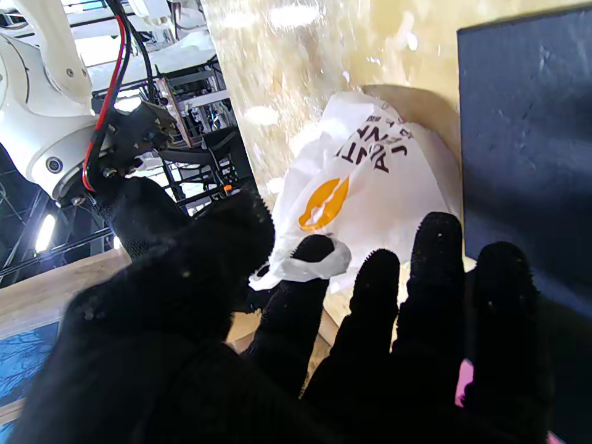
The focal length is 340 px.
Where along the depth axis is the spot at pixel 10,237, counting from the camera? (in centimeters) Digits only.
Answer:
402.8
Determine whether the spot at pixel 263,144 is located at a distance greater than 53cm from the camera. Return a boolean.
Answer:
true
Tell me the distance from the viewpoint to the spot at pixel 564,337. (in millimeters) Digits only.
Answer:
160
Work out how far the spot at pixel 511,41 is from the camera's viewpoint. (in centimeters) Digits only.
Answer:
13.6
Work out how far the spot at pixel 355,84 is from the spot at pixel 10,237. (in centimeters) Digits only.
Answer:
499.7
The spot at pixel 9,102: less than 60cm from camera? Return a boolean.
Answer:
true
